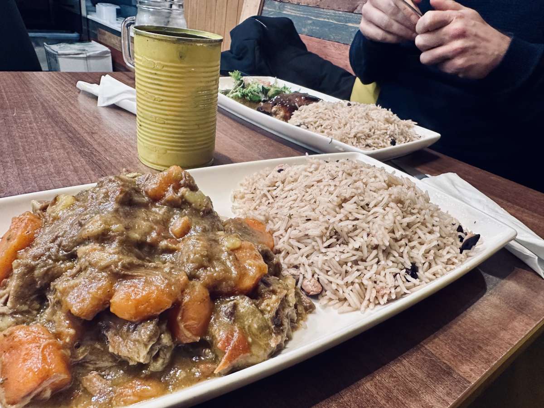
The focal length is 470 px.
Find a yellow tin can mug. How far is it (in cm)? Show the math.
Position in the image: (174, 94)
Edges: (168, 27), (182, 167)
Apparent size = sqrt((182 - 168)**2 + (167 - 27)**2) = 141 px
Physical size ~ 12.1 cm
Distance = focal length * physical size / apparent size = 470 * 12.1 / 141 = 40.3 cm
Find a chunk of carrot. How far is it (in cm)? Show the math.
Position in the image: (146, 296)
Edges: (109, 306), (187, 284)
Apparent size = sqrt((187 - 109)**2 + (306 - 284)**2) = 81 px
Physical size ~ 4.4 cm
Distance = focal length * physical size / apparent size = 470 * 4.4 / 81 = 25.5 cm
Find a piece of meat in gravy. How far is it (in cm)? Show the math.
Position in the image: (239, 334)
Edges: (232, 296), (245, 366)
Apparent size = sqrt((245 - 232)**2 + (366 - 296)**2) = 71 px
Physical size ~ 4.1 cm
Distance = focal length * physical size / apparent size = 470 * 4.1 / 71 = 27.1 cm
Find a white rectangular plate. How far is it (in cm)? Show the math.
Position in the image: (313, 137)
Edges: (217, 99), (429, 145)
Apparent size = sqrt((429 - 217)**2 + (145 - 99)**2) = 217 px
Physical size ~ 26.2 cm
Distance = focal length * physical size / apparent size = 470 * 26.2 / 217 = 56.7 cm
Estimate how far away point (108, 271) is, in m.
0.26
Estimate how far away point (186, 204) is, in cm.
31.3
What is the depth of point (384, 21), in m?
0.64
